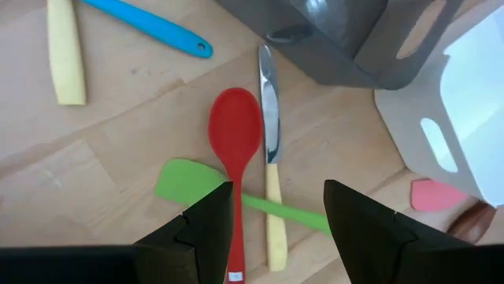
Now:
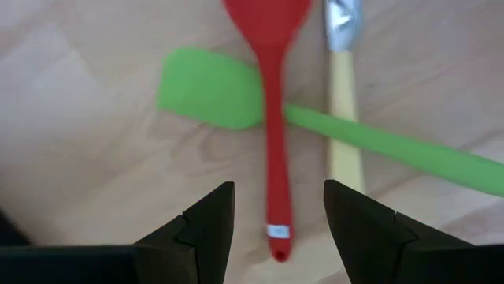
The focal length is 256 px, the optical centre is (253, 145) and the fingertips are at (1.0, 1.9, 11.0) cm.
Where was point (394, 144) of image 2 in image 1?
[301, 216]
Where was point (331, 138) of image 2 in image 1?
[268, 213]
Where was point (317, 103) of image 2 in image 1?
[259, 194]
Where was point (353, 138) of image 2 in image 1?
[281, 212]
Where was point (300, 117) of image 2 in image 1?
[250, 202]
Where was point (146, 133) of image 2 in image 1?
[142, 213]
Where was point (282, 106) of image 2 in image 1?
[241, 195]
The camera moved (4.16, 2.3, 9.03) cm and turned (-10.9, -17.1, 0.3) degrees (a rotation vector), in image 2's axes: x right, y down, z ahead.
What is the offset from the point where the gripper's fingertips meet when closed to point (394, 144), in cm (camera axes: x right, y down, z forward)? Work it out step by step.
Same point in image 1: (301, 216)
Lens distortion: small
Without the rotation = (301, 216) rotated by (10.9, 17.1, -0.3) degrees = (385, 170)
Shift in y = 170 - 144 = 26 px
Pixels from centre = 170 - 145 = 25 px
Depth = (focal length * move down - pixels from centre * move ahead) / shift = (256 * 2.3 - 25 * 9.03) / 26 = (588.8 - 225.75) / 26 = 363.05 / 26 = 14.0 cm
Right of the camera = (x - centre x) * depth / focal length = (394 - 253) * 14.0 / 256 = 7.7 cm
Down from the camera = (y - centre y) * depth / focal length = (144 - 145) * 14.0 / 256 = -0.1 cm
From the fingertips = (right, down, depth) - fingertips = (7.7, -0.1, 14.0) - (1.0, 1.9, 11.0) = (6.7, -2.0, 3.0) cm
Between the fingers? no
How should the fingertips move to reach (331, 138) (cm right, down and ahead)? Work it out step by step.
Same point in image 1: (268, 213)
Lens distortion: small
Without the rotation = (268, 213) rotated by (10.9, 17.1, -0.3) degrees = (347, 165)
Shift in y = 165 - 138 = 27 px
Pixels from centre = 165 - 145 = 20 px
Depth = (focal length * move down - pixels from centre * move ahead) / shift = (256 * 2.3 - 20 * 9.03) / 27 = (588.8 - 180.6) / 27 = 408.2 / 27 = 15.1 cm
Right of the camera = (x - centre x) * depth / focal length = (331 - 253) * 15.1 / 256 = 4.6 cm
Down from the camera = (y - centre y) * depth / focal length = (138 - 145) * 15.1 / 256 = -0.4 cm
From the fingertips = (right, down, depth) - fingertips = (4.6, -0.4, 15.1) - (1.0, 1.9, 11.0) = (3.6, -2.3, 4.1) cm
Between the fingers? no
